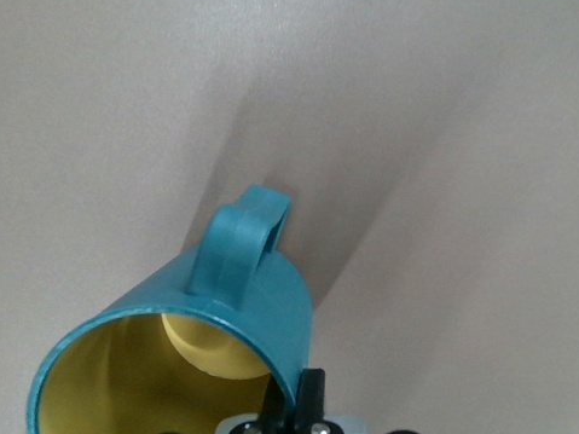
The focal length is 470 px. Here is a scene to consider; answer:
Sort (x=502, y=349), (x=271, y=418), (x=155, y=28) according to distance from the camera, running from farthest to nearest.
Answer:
(x=502, y=349) > (x=155, y=28) > (x=271, y=418)

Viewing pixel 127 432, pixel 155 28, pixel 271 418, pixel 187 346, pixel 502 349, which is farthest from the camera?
pixel 502 349

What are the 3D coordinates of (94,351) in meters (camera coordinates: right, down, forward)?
(-0.071, 0.049, 0.177)

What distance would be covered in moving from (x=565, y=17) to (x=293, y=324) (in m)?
0.178

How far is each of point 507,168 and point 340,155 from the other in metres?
0.081

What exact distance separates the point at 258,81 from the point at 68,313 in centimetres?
14.9

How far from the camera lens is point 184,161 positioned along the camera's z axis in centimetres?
22.0

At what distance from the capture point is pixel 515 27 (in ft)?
0.656

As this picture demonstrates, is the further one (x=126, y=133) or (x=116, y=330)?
(x=126, y=133)

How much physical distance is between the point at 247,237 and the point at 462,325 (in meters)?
0.154

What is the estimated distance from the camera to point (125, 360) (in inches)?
7.71

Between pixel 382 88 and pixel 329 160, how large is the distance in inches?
1.58

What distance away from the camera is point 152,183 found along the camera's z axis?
0.223 m

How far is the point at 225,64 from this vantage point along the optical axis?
207 mm

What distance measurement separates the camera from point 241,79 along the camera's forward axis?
209 mm

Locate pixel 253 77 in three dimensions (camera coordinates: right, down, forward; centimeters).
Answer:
(-1.6, -6.1, 20.9)

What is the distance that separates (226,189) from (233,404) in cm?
9.8

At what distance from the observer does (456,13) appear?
19.9cm

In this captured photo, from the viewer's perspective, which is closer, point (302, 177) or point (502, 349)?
point (302, 177)

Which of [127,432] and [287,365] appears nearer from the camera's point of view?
[287,365]

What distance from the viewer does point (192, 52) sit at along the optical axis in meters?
0.206

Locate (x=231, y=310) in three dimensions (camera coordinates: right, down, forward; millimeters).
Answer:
(-17, 28, 143)

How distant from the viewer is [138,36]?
205mm
